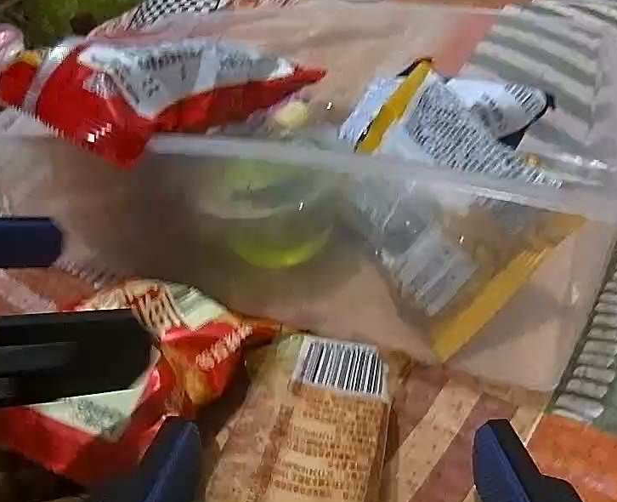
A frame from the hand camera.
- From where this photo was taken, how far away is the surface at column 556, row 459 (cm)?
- about 12.5 cm
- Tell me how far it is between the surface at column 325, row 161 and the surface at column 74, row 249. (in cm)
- about 14.6 cm
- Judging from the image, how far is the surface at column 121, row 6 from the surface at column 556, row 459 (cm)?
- about 186.3 cm
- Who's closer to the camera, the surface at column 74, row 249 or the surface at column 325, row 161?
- the surface at column 325, row 161
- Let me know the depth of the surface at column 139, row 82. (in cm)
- about 16.0 cm
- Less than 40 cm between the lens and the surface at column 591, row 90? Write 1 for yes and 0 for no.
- 1
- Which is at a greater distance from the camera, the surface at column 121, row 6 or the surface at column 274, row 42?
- the surface at column 121, row 6
